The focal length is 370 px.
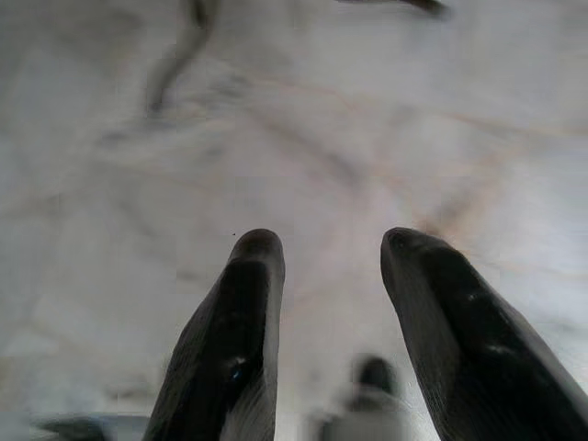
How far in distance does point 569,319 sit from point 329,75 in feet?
2.085

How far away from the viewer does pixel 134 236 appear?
2.684 feet

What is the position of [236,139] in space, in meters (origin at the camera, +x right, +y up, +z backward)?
(-0.123, 0.176, -0.815)

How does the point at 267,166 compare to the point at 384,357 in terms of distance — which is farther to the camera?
the point at 267,166

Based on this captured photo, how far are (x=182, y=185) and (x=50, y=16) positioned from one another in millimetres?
623

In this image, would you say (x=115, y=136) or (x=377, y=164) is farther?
(x=115, y=136)

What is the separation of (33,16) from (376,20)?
2.946 feet

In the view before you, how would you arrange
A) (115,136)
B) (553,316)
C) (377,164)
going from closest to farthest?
1. (553,316)
2. (377,164)
3. (115,136)

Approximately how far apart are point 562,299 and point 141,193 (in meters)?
0.830

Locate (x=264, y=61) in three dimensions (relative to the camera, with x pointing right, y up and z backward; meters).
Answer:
(-0.064, 0.358, -0.835)

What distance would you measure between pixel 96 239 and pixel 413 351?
885 mm

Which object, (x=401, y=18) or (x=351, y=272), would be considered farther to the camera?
(x=401, y=18)

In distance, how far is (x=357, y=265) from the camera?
2.204 ft

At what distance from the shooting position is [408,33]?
0.812m

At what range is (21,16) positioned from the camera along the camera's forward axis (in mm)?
995

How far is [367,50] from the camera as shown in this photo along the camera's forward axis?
81.2 centimetres

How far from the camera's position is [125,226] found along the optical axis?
825 mm

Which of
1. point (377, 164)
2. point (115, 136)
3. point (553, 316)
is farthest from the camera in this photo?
point (115, 136)

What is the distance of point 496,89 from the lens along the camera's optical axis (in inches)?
30.68

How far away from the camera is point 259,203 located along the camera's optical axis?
78.5cm

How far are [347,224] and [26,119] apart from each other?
33.10 inches

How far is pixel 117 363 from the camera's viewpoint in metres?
0.781

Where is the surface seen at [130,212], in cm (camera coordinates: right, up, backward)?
(-36.1, 1.5, -82.7)
